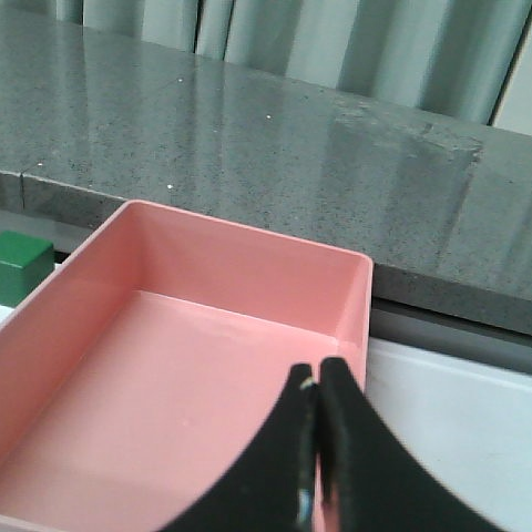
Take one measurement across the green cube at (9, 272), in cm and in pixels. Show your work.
Real span ≈ 6.7 cm
Edge pixels: (2, 304), (19, 234)
Apparent span = √((19 - 2)² + (304 - 234)²) = 72 px
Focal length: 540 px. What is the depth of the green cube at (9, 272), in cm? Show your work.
Distance = focal length · real span / apparent span = 540 · 6.7 / 72 = 50.2 cm
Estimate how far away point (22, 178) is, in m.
0.54
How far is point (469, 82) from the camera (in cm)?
110.8
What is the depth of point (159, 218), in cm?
51.8
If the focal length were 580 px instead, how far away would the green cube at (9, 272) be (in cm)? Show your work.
Distance = focal length · real span / apparent span = 580 · 6.7 / 72 = 54.0 cm
